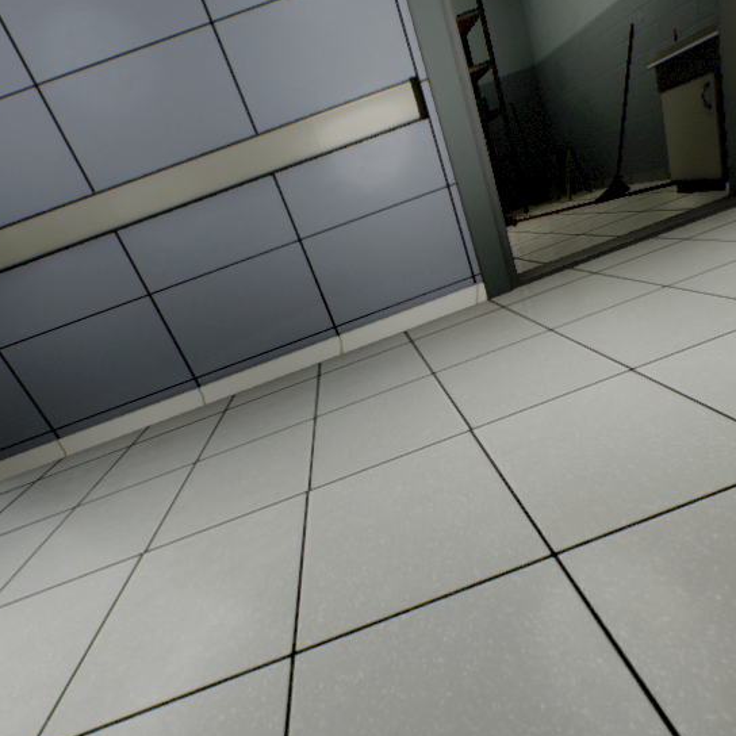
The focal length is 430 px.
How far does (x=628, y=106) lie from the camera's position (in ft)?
13.4

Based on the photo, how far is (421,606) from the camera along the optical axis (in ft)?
2.55

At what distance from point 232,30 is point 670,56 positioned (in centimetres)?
276

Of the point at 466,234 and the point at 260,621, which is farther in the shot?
the point at 466,234

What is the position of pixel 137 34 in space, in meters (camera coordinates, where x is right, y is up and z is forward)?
(-1.00, 1.46, 1.92)

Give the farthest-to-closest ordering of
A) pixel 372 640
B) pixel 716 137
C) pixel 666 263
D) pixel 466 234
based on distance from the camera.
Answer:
pixel 716 137, pixel 466 234, pixel 666 263, pixel 372 640

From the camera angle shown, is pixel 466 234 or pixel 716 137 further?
pixel 716 137

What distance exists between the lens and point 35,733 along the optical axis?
847mm

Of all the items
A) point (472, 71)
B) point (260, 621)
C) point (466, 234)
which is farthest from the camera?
point (472, 71)

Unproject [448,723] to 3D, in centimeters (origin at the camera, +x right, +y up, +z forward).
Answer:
(11, -49, 60)

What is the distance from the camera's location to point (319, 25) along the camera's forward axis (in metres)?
1.95

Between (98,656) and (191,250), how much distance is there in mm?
1764

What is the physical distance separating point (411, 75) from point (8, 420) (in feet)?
8.97

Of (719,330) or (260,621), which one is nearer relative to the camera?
(260,621)

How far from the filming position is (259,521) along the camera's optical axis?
121 centimetres

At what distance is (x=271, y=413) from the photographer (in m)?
1.96

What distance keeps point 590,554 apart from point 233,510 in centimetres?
98

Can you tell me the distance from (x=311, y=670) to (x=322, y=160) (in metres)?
2.07

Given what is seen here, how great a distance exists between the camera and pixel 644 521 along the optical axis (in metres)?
0.76

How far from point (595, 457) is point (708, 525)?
26 centimetres

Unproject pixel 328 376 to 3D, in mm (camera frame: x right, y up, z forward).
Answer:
(-192, -42, 2145)

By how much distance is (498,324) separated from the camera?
1968mm

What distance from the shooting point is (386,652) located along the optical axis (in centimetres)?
73
